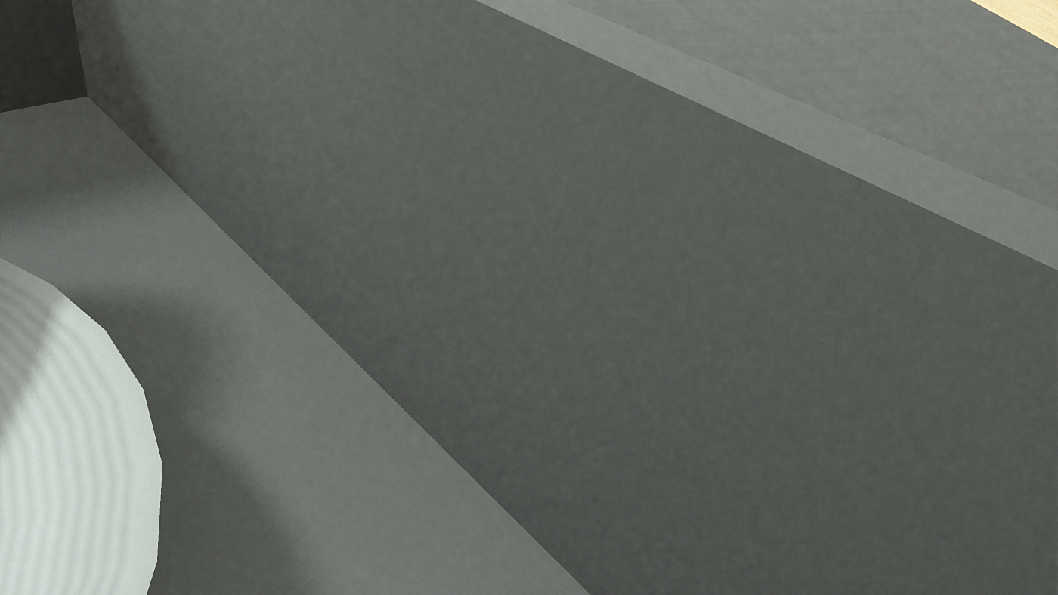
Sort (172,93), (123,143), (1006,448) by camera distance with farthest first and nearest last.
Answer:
1. (123,143)
2. (172,93)
3. (1006,448)

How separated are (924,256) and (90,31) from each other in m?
0.247

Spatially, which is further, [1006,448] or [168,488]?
[168,488]

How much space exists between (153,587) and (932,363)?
0.107 m

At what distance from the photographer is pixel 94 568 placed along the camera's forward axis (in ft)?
0.451

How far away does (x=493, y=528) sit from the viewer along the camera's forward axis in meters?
0.171

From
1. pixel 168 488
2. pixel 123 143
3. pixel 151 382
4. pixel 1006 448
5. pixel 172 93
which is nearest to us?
pixel 1006 448

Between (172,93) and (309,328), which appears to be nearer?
(309,328)

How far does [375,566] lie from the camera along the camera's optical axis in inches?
6.45

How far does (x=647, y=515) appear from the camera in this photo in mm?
143

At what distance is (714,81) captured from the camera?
0.397 ft

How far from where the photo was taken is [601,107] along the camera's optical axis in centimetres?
12.9

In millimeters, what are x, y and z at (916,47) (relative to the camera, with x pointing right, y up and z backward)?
(117, 76, -370)

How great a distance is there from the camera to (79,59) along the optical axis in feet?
1.010

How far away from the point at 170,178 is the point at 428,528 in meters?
0.133

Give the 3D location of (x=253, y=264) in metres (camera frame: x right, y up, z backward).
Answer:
(-0.053, 0.006, -0.237)

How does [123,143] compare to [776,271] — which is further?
[123,143]

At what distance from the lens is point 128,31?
10.49 inches

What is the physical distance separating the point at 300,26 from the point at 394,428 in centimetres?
6.4

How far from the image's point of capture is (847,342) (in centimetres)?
10.8

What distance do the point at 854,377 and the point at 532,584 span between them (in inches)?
2.67

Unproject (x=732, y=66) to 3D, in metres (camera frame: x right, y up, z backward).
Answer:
(0.059, 0.067, -0.352)

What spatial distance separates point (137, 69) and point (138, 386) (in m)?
0.124
